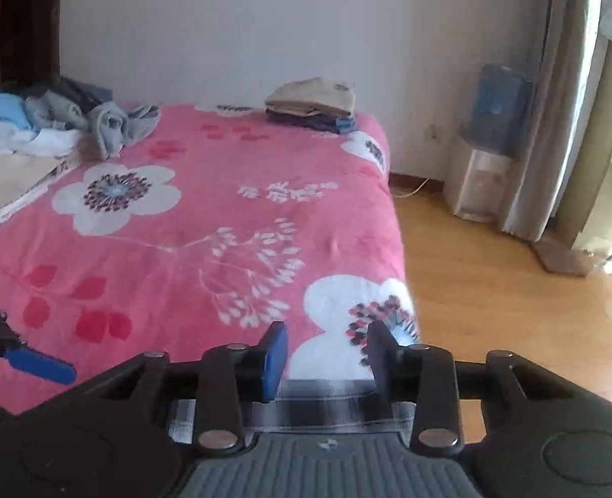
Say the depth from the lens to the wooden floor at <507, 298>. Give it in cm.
117.5 centimeters

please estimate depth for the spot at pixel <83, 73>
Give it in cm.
165.1 centimeters

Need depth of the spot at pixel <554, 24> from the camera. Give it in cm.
104.1 centimeters

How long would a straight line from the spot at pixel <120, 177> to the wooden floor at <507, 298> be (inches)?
48.1 inches

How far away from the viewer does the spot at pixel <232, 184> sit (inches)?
23.9 inches

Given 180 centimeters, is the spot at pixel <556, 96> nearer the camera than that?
Yes

